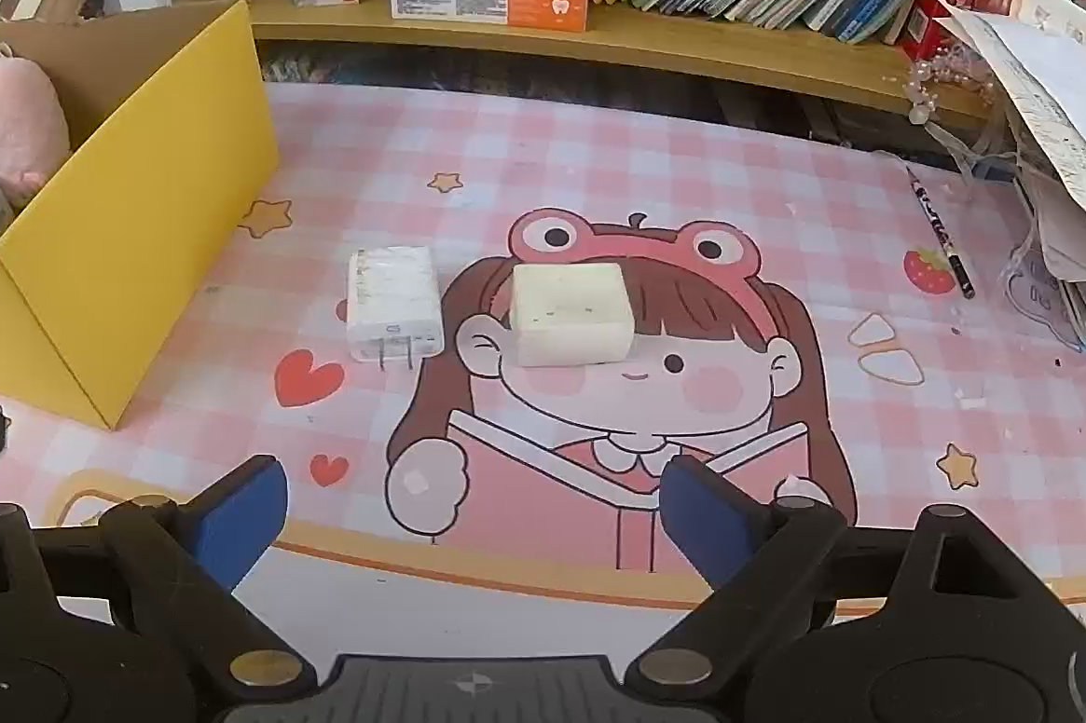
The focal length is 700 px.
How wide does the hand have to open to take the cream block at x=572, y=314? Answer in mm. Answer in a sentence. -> The real-world width of the cream block at x=572, y=314 is close to 56 mm.
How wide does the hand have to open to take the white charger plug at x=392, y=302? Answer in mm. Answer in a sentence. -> The real-world width of the white charger plug at x=392, y=302 is close to 43 mm.
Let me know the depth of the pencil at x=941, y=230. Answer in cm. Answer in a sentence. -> Seen from the camera, the pencil at x=941, y=230 lies at a depth of 37.9 cm.
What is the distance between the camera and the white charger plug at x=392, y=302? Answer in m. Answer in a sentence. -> The white charger plug at x=392, y=302 sits 0.318 m from the camera.
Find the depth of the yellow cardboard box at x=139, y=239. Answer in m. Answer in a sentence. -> The estimated depth of the yellow cardboard box at x=139, y=239 from the camera is 0.305 m.
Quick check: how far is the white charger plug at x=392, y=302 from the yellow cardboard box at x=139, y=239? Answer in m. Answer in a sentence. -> The real-world distance between the white charger plug at x=392, y=302 and the yellow cardboard box at x=139, y=239 is approximately 0.126 m.
